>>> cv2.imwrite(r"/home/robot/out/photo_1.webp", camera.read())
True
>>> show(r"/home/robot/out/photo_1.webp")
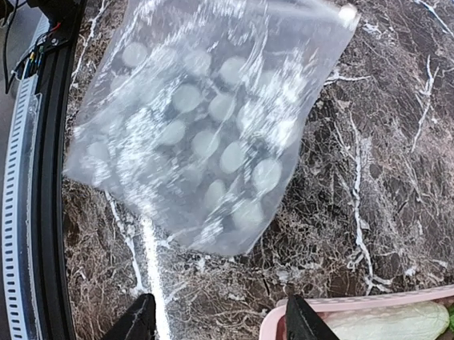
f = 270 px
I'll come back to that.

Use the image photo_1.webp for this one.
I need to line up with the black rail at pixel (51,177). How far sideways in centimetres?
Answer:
left 22.7 centimeters
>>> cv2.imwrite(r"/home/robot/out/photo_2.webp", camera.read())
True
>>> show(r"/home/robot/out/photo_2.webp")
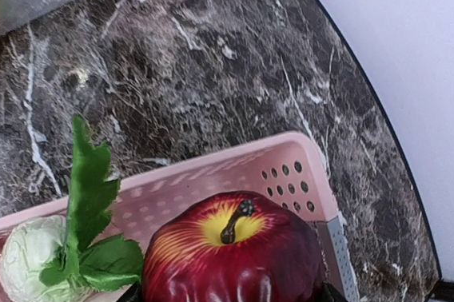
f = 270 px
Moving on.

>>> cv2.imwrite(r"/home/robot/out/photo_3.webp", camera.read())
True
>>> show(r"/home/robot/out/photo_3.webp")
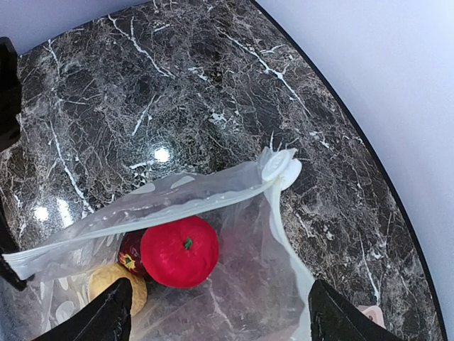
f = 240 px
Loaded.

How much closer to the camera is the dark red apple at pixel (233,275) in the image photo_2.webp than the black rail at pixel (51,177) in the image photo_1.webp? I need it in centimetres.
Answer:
24.6 centimeters
